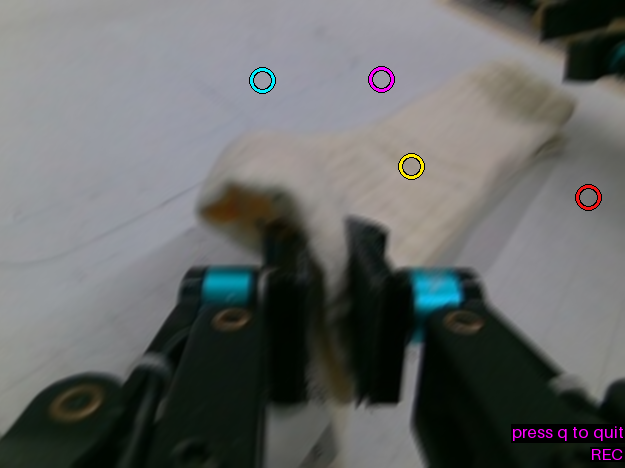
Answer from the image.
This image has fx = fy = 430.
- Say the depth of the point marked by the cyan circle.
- About 10.4 inches from the camera.
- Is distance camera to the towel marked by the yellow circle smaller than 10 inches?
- yes
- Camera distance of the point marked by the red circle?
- Around 10.5 inches.
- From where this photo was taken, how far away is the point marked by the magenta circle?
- About 12.0 inches.
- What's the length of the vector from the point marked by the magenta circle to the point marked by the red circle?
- My estimate is 6.0 inches.
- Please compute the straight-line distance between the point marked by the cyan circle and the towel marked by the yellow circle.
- It comes to 4.5 inches.
